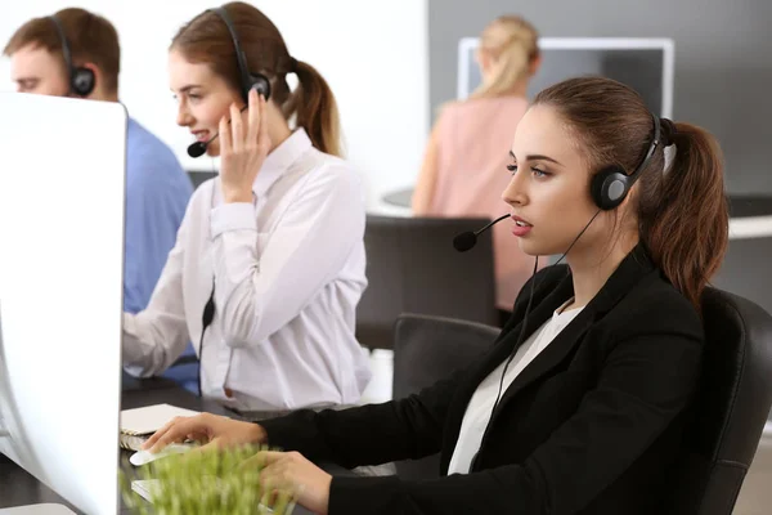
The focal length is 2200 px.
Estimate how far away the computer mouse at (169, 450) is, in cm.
281.2
